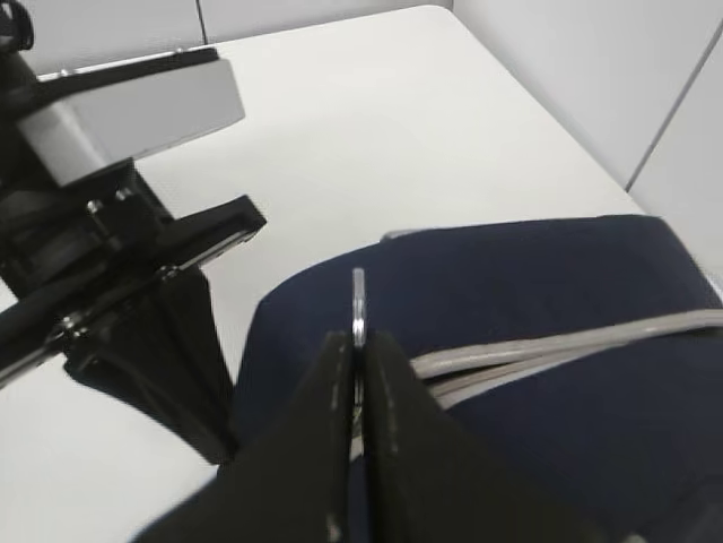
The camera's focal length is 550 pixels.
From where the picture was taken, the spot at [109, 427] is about 39.1 cm away.
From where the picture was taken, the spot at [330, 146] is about 60.0 cm away.
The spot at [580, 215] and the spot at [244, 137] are 35.7 cm apart.
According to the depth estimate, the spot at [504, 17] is 70.9 cm from the camera.
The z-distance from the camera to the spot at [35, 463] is 37.3 cm.
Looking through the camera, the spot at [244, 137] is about 60.5 cm away.
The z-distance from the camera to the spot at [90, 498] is 36.0 cm.
